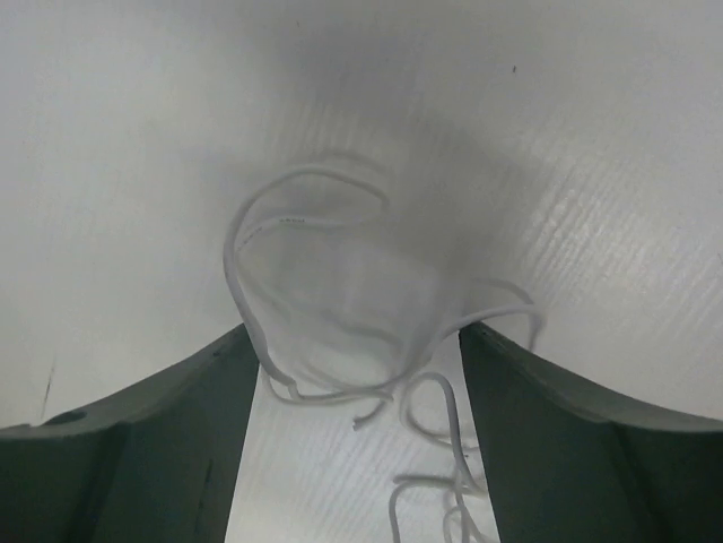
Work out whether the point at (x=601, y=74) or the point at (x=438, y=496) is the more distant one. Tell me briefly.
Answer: Looks like the point at (x=438, y=496).
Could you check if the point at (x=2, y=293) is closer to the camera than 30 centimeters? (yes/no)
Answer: Yes.
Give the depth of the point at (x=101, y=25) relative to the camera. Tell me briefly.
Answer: 14.7 centimeters.
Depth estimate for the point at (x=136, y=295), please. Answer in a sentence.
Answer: The camera is 17.5 centimeters from the point at (x=136, y=295).
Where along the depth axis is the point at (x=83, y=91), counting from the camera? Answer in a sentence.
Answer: It's about 15.4 centimeters away.
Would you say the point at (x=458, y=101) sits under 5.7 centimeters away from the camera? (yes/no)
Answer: No.
